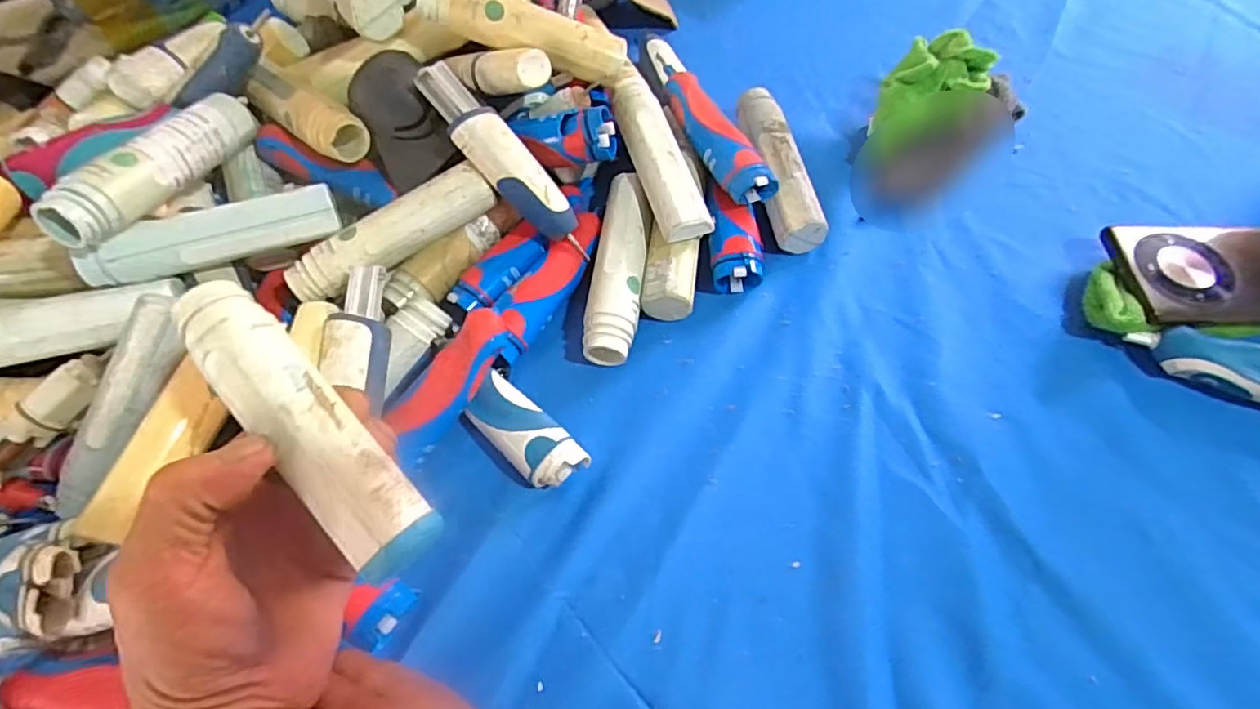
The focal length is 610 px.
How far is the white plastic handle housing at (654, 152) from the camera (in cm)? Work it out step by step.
Edges: (623, 67), (692, 240)
True span ≈ 13.2 cm
Apparent span = √((692 - 623)² + (240 - 67)²) = 186 px
Distance from the camera = focal length × true span / apparent span = 610 × 13.2 / 186 = 43.3 cm
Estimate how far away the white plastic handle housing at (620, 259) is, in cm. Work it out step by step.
Edges: (636, 175), (598, 366)
True span ≈ 13.2 cm
Apparent span = √((636 - 598)² + (366 - 175)²) = 195 px
Distance from the camera = focal length × true span / apparent span = 610 × 13.2 / 195 = 41.3 cm
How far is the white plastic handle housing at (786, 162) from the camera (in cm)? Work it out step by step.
Edges: (753, 87), (808, 252)
True span ≈ 12.9 cm
Apparent span = √((808 - 753)² + (252 - 87)²) = 174 px
Distance from the camera = focal length × true span / apparent span = 610 × 12.9 / 174 = 45.2 cm
